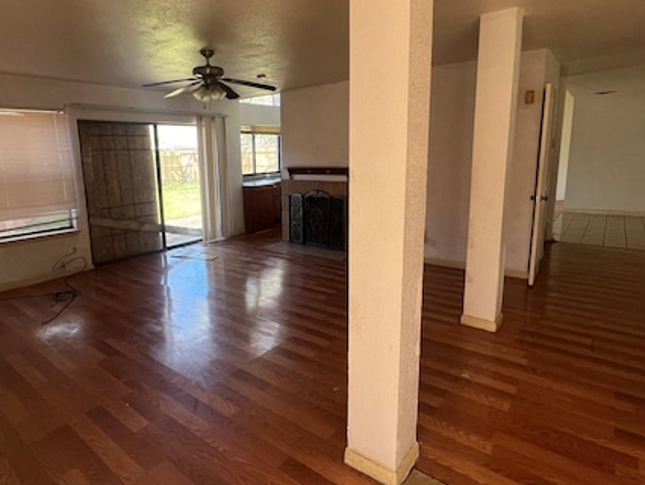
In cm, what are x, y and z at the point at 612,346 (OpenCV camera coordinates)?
(194, 69, 300)

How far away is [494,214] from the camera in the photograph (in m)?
2.96

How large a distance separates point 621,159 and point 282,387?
27.5 ft

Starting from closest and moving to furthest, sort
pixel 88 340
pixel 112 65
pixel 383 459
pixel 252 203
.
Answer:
pixel 383 459 < pixel 88 340 < pixel 112 65 < pixel 252 203

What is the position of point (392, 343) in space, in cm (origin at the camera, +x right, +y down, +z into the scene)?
(25, 39, 158)

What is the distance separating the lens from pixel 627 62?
476cm

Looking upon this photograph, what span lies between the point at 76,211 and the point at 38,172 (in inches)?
24.7

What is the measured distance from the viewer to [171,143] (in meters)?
5.42

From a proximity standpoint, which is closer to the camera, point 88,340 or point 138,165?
point 88,340

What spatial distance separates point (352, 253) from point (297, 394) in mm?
1129

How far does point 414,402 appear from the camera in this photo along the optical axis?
1.80 m

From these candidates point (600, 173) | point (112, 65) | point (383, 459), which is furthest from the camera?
point (600, 173)

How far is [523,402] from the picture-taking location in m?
2.34

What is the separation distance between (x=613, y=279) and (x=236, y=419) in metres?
4.15

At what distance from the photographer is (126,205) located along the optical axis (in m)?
4.87

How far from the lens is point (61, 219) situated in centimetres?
422

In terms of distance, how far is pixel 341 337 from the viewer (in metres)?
3.00

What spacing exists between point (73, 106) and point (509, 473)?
16.4 ft

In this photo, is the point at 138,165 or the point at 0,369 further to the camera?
the point at 138,165

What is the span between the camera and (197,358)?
2.61 metres

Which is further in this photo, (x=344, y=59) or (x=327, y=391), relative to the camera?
(x=344, y=59)

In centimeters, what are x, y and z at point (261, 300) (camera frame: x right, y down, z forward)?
(-62, 55, 367)

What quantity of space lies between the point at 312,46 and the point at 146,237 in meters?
3.54
